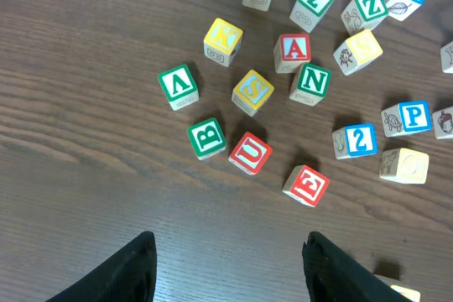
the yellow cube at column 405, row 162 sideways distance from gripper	Right 17.3 centimeters
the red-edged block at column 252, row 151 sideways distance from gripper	Right 2.4 centimeters
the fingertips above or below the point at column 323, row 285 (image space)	Above
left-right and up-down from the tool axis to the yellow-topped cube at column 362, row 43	Right 13.7 centimeters, up 5.0 centimeters
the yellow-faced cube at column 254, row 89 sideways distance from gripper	Right 2.6 centimeters
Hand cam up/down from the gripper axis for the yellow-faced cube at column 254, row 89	Up
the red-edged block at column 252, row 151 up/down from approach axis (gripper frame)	Down 4.0 centimeters
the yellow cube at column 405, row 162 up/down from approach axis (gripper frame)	Down 5.3 centimeters
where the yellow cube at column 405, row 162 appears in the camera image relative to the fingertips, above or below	Above
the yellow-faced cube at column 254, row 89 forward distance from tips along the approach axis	19.2 centimeters
